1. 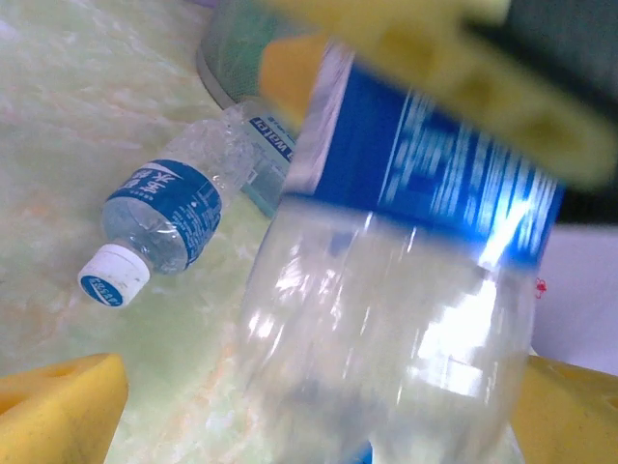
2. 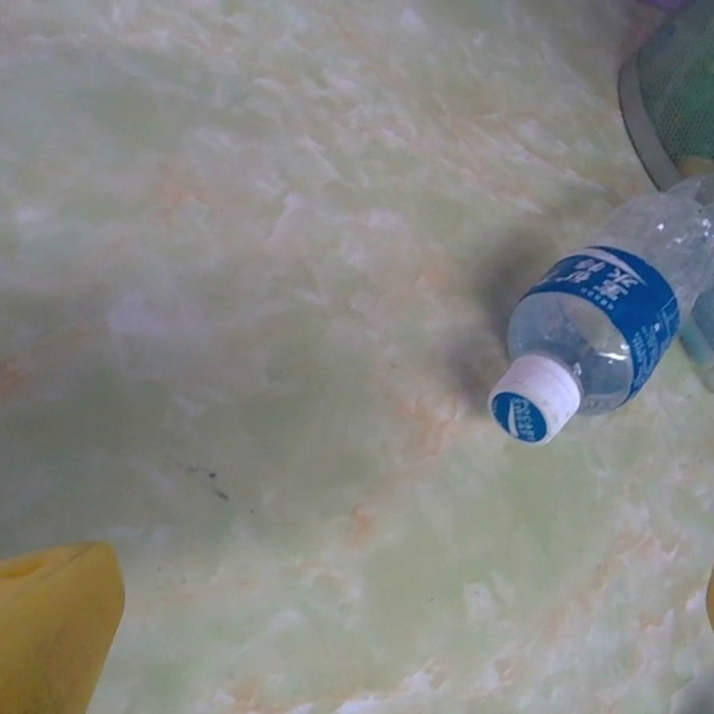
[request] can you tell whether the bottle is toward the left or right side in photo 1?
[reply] left
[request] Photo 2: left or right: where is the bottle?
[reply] right
